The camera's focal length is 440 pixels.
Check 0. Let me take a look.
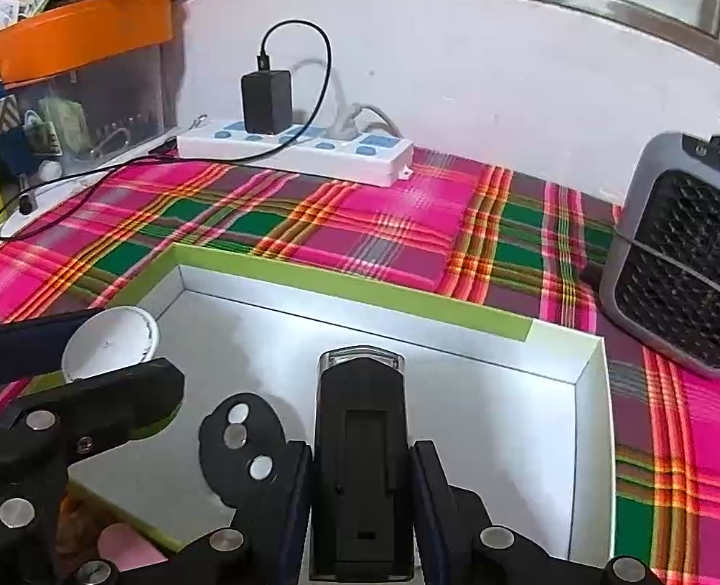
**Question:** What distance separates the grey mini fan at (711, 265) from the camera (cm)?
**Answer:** 19.0 centimeters or so.

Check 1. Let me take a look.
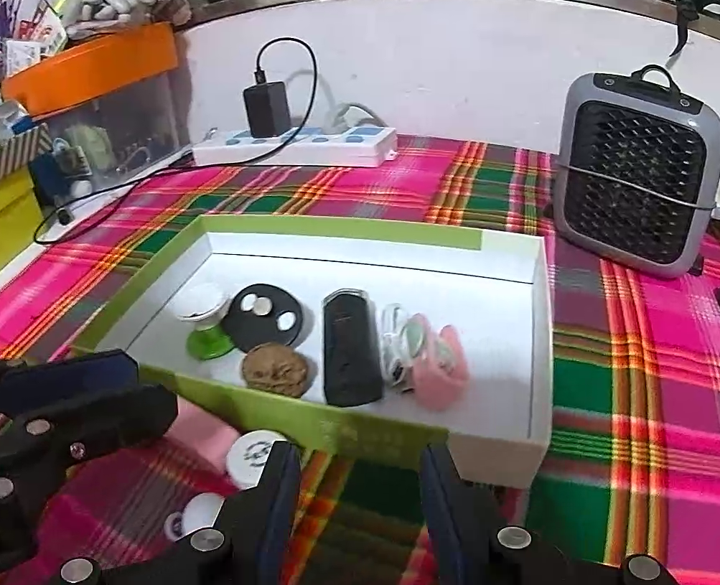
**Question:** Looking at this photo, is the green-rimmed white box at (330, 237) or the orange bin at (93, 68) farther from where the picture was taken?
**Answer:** The orange bin, by depth.

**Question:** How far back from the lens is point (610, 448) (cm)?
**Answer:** Point (610, 448) sits about 17.0 centimeters away.

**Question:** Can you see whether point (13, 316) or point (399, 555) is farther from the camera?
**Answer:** Point (13, 316) is farther.

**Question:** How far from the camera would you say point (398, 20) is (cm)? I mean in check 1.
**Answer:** Maybe 46.7 centimeters.

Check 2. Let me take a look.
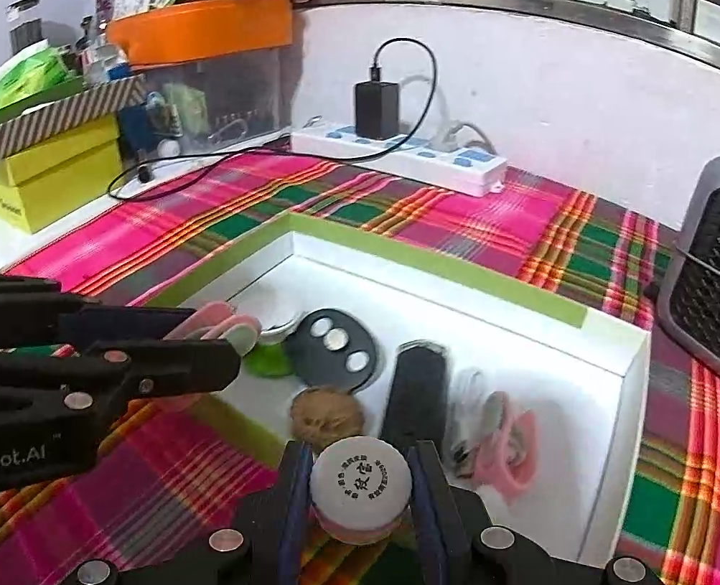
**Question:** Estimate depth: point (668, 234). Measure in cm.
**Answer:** Close to 38.6 centimeters.

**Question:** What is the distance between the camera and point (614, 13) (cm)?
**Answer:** Roughly 34.3 centimeters from the viewpoint.

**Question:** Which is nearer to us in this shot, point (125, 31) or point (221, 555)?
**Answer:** Point (221, 555) is nearer the lens.

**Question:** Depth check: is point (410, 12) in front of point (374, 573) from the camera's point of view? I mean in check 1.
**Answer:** No.

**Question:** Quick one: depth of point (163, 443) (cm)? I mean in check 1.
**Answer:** The camera is 19.4 centimeters from point (163, 443).

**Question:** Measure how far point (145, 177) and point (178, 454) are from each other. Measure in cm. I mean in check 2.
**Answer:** Best guess: 41.5 centimeters.

